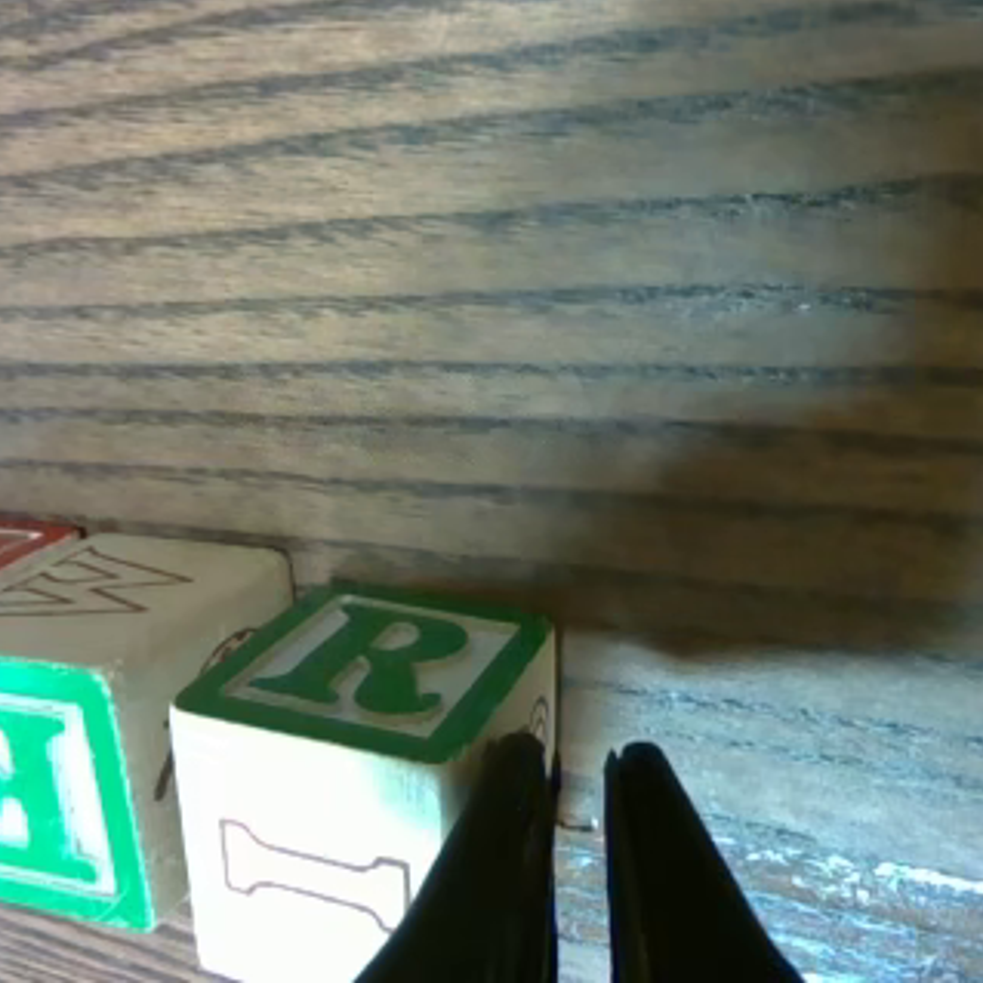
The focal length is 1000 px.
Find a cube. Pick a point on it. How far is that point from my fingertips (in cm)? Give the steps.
Where the fingertips would meet: pixel (608, 791), depth ≈ 9.5 cm
Cube: pixel (35, 679), depth ≈ 9.6 cm
Forward = object depth − fingertip depth = 9.6 − 9.5 = 0.1 cm
Right of the fingertips ≈ -5.6 cm
Down from the fingertips ≈ -1.0 cm
Total distance = √(forward² + right² + down²) = √(0.1² + (-5.6)² + (-1.0)²) = 5.7 cm
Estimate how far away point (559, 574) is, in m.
0.111
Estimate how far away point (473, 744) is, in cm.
9.3
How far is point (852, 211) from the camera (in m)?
0.093
